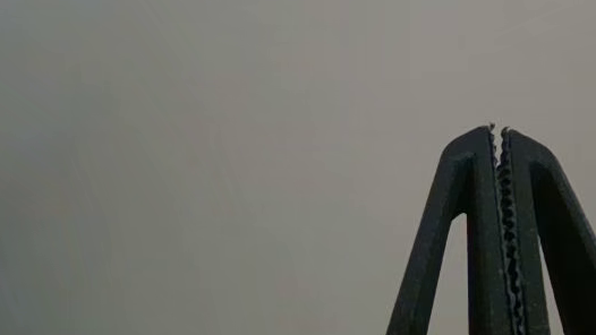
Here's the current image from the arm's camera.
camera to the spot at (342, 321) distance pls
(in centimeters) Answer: 72.7 cm
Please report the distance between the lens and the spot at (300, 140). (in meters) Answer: 0.561 m
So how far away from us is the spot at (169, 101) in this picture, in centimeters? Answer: 54.5 cm
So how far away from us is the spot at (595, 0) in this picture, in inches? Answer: 17.3 in
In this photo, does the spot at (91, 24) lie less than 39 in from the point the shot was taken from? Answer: Yes
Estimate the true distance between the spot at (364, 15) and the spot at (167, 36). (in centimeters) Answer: 13.2 cm
